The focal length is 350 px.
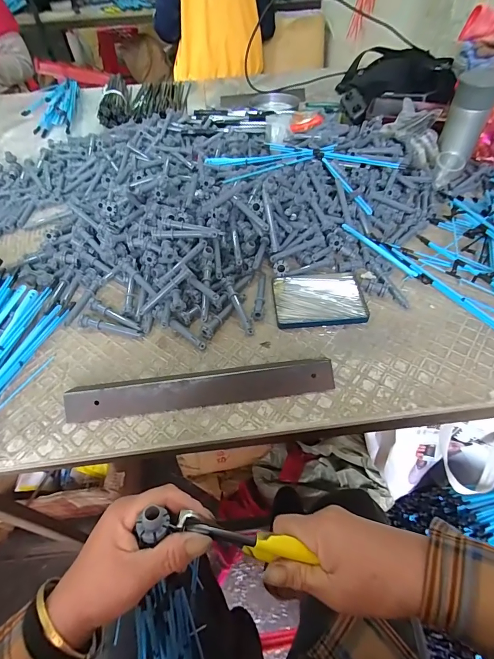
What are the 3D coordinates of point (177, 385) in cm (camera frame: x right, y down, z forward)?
(-8.2, 6.6, 40.8)

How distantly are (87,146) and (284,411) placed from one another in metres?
0.74

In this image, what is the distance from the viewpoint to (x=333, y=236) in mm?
559

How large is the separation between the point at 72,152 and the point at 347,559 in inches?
35.68

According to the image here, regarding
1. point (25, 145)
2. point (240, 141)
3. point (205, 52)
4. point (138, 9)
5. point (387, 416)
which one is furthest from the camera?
point (138, 9)

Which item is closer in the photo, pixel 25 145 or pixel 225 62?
pixel 25 145

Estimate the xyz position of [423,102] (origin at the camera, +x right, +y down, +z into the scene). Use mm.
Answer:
(396, -506, 776)

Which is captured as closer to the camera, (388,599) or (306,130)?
(388,599)

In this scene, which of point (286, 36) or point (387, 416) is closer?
point (387, 416)

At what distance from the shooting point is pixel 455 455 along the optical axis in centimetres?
76.6

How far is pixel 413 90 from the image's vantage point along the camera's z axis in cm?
84.7

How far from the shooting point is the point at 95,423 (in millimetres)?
407

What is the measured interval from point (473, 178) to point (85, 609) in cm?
85.8

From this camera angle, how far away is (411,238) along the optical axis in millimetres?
585

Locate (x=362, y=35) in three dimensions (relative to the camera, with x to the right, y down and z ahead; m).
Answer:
(0.489, -1.238, 1.463)

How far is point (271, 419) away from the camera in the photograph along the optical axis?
0.40 metres

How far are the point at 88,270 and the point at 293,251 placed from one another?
0.33 meters

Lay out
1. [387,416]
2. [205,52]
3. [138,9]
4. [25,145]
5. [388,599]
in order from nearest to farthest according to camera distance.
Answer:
[388,599] → [387,416] → [25,145] → [205,52] → [138,9]

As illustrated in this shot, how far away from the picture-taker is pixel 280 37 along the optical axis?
173.0 cm

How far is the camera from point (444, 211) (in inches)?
24.69

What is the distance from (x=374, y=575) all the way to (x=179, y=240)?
45.9 cm

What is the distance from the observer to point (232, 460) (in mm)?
1024

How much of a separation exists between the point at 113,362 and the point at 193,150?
0.53m
